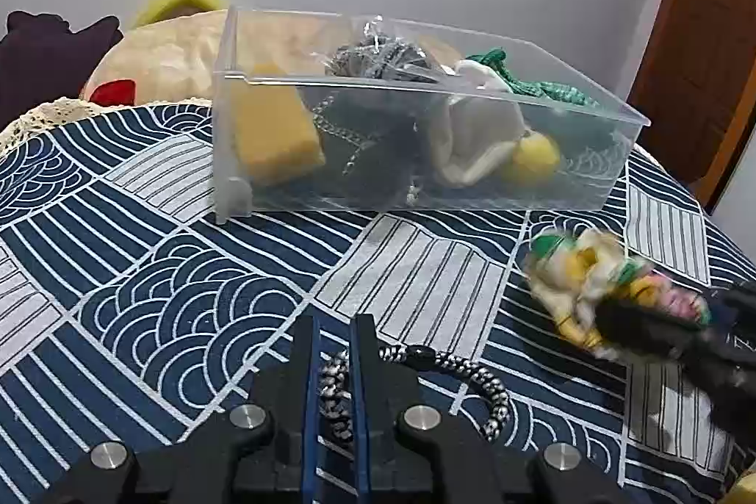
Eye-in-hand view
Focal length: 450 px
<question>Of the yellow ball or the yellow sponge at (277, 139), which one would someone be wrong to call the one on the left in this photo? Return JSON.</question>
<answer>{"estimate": "the yellow ball"}</answer>
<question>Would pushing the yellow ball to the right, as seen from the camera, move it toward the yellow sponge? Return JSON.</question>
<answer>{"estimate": "no"}</answer>
